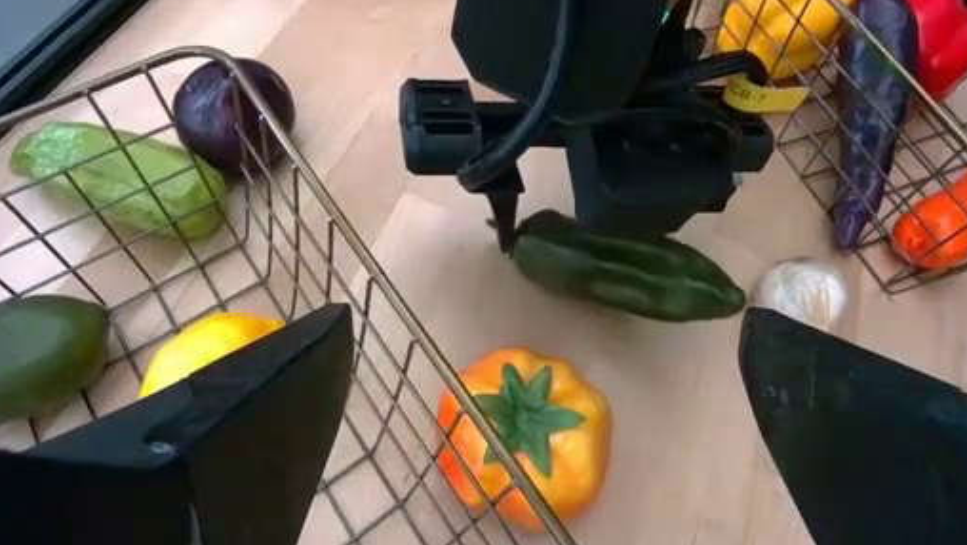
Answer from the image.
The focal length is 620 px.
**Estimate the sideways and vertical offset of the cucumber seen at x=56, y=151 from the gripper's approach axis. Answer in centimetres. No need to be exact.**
left 24 cm, down 2 cm

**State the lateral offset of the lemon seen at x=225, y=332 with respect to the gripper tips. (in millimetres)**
left 118 mm

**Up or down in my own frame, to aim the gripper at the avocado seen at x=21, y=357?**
down

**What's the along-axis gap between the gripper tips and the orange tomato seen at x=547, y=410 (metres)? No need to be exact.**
roughly 0.13 m

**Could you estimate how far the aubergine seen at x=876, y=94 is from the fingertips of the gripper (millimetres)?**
roughly 393 mm

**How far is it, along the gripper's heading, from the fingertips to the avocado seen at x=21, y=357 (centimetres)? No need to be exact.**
roughly 14 cm

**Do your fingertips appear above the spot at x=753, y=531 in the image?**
yes

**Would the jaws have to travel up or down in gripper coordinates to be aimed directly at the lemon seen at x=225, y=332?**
down

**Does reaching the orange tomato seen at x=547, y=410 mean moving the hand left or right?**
right

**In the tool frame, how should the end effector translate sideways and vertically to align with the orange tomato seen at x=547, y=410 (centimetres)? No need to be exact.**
right 2 cm, down 11 cm

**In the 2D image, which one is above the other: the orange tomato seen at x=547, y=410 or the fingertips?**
the fingertips

